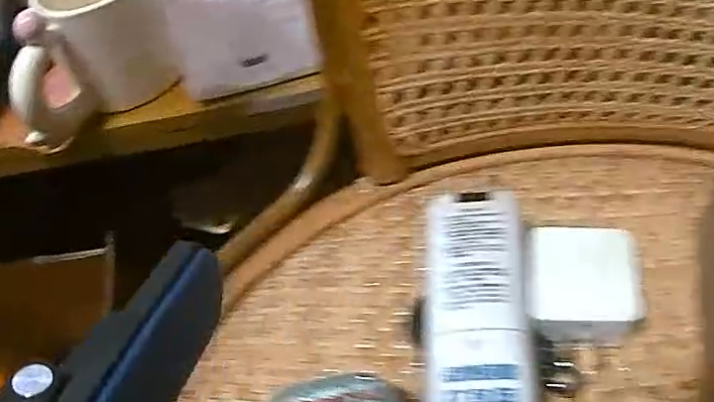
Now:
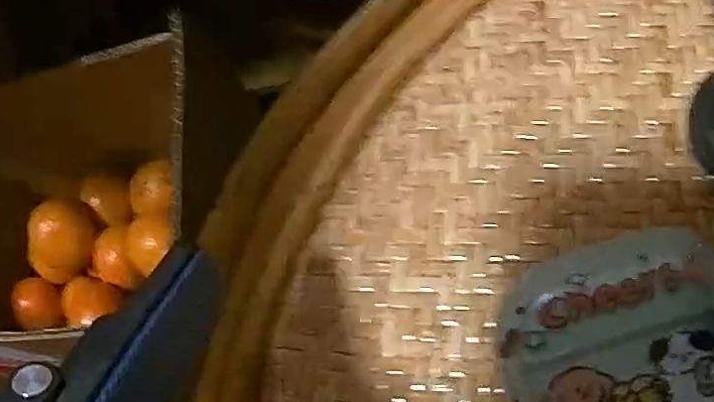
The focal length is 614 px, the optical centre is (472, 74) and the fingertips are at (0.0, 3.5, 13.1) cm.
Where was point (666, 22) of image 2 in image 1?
[410, 261]
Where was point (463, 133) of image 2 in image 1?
[277, 324]
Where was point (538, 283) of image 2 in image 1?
[287, 394]
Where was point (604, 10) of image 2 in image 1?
[371, 253]
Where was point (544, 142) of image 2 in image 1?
[323, 331]
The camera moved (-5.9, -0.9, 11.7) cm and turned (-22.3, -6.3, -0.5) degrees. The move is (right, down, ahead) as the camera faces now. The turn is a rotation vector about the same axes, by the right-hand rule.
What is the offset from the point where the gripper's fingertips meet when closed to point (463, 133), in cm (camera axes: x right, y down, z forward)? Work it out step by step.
Match in image 1: (277, 324)
Lens distortion: too large to triangulate
Depth by eye: about 17.4 cm
Right of the camera = (x - centre x) * depth / focal length = (463 - 472) * 17.4 / 614 = -0.3 cm
Down from the camera = (y - centre y) * depth / focal length = (133 - 74) * 17.4 / 614 = 1.7 cm
Offset = (right, down, depth) - fingertips = (-0.3, 1.7, 17.4) - (0.0, 3.5, 13.1) = (-0.3, -1.8, 4.3) cm
Between the fingers? no
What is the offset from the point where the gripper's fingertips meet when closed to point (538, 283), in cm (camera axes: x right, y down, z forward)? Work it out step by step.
Match in image 1: (287, 394)
Lens distortion: too large to triangulate
Depth by eye: about 12.0 cm
Right of the camera: about 1.4 cm
Down from the camera: about 4.3 cm
Offset = (right, down, depth) - fingertips = (1.4, 4.3, 12.0) - (0.0, 3.5, 13.1) = (1.4, 0.8, -1.1) cm
Between the fingers? yes
